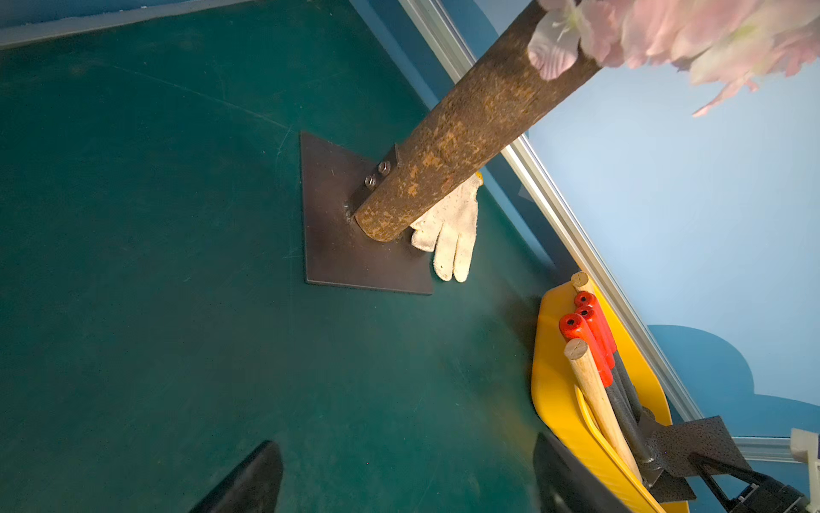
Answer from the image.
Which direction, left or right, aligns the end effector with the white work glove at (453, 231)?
Right

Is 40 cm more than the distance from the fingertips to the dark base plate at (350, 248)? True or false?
True

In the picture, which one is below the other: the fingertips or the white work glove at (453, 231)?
The fingertips

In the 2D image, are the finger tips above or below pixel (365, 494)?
Above

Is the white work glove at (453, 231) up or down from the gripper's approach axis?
Down

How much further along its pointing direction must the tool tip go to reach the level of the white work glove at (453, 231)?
28.8 cm

